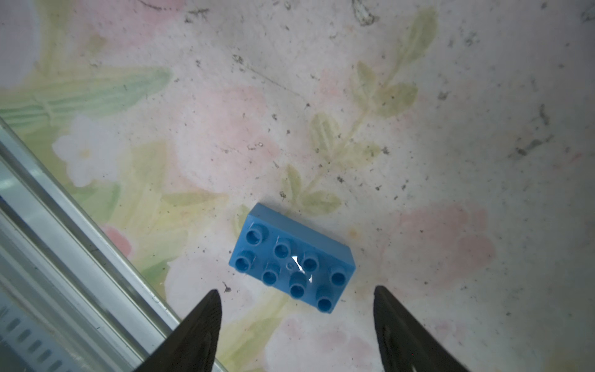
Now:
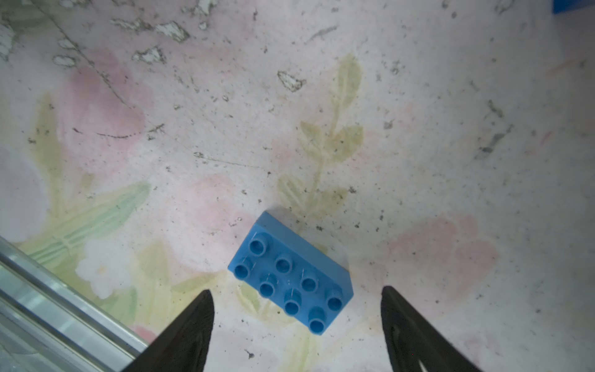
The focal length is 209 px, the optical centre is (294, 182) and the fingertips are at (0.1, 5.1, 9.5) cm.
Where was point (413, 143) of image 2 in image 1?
[459, 122]
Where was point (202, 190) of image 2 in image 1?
[230, 100]
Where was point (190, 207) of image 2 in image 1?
[210, 114]
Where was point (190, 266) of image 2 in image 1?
[191, 179]
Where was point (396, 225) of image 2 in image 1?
[415, 199]
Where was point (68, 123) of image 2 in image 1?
out of view
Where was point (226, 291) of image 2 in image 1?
[222, 216]
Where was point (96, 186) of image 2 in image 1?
[105, 55]
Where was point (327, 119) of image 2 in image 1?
[386, 68]
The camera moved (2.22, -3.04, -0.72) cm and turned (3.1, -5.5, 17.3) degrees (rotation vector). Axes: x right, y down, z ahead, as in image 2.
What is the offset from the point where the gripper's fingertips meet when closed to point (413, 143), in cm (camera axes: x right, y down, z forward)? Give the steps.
In image 1: (459, 122)
Lens distortion: small
With the camera's turn undone = (459, 122) rotated by (-3.1, 5.5, -17.3) degrees = (464, 78)
Parallax in y = 78 - 143 = -65 px
Pixels from centre = 78 - 182 = -104 px
Depth = (focal length × move down - pixels from centre × move ahead) / parallax = (209 × (-3.04) - (-104) × (-0.72)) / (-65) = (-635.36 - 74.88) / (-65) = -710.24 / (-65) = 10.9 cm
Right of the camera = (x - centre x) × depth / focal length = (413 - 294) × 10.9 / 209 = 6.2 cm
Down from the camera = (y - centre y) × depth / focal length = (143 - 182) × 10.9 / 209 = -2.0 cm
Offset = (right, down, depth) - fingertips = (6.2, -2.0, 10.9) - (0.1, 5.1, 9.5) = (6.1, -7.1, 1.4) cm
Between the fingers? no
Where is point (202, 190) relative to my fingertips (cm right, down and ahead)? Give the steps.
In image 1: (230, 100)
Lens distortion: small, but non-square pixels can throw off triangulation
Depth ≈ 13.1 cm
Right of the camera = (x - centre x) × depth / focal length = (202 - 294) × 13.1 / 209 = -5.8 cm
Down from the camera = (y - centre y) × depth / focal length = (190 - 182) × 13.1 / 209 = 0.5 cm
Offset = (right, down, depth) - fingertips = (-5.8, 0.5, 13.1) - (0.1, 5.1, 9.5) = (-5.9, -4.6, 3.6) cm
Between the fingers? no
